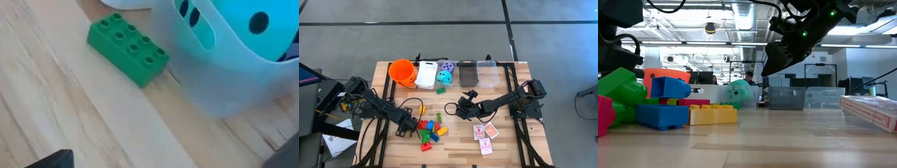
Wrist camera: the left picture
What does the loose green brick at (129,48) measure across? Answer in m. 0.036 metres.
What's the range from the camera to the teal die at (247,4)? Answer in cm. 23.5 centimetres.
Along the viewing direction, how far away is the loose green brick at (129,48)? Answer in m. 0.258 metres.
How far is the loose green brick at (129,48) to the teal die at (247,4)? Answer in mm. 96 millimetres.
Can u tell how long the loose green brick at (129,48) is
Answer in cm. 6.6 centimetres.
